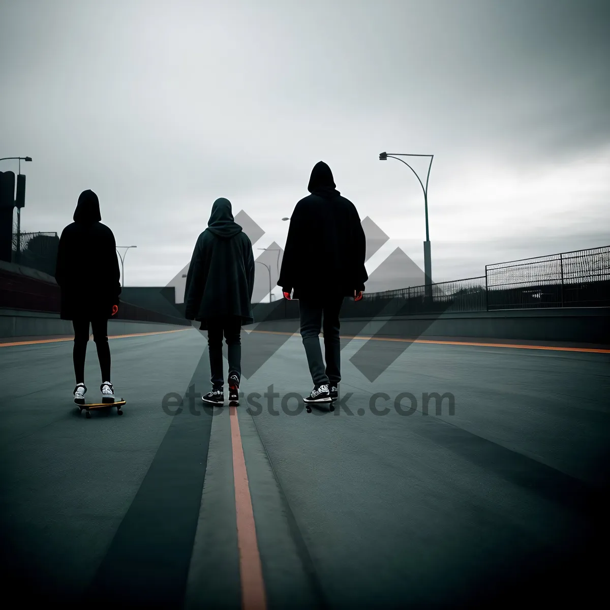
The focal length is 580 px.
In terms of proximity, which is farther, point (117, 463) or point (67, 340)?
point (67, 340)

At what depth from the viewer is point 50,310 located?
80.6 ft

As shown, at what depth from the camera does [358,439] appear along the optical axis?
4.26m

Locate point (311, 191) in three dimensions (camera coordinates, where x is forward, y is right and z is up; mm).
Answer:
(5898, 65, 1153)

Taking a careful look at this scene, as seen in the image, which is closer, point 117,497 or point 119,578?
point 119,578

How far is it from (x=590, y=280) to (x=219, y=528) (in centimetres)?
1548

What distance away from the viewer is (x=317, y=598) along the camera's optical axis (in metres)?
1.92

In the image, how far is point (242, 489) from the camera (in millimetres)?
3119

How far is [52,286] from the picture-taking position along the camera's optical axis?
957 inches

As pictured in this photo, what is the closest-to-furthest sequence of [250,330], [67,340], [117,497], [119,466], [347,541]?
[347,541], [117,497], [119,466], [67,340], [250,330]

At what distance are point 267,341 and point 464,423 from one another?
17244 millimetres

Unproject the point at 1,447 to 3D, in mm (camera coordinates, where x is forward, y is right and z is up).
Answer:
(4027, -2110, -992)

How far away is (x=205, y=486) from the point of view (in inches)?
125

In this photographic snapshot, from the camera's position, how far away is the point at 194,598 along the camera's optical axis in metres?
1.90

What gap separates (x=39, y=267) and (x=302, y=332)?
36059mm

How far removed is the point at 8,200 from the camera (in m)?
28.2

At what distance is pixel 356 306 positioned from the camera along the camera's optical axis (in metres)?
36.8

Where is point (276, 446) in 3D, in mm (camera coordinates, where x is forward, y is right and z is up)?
(4105, -200, -1004)

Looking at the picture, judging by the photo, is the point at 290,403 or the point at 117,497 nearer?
the point at 117,497

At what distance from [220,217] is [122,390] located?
104 inches

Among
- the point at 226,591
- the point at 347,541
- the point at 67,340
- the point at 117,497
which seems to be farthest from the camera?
the point at 67,340

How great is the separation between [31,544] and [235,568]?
2.90 ft

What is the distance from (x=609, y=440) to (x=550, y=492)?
1454mm
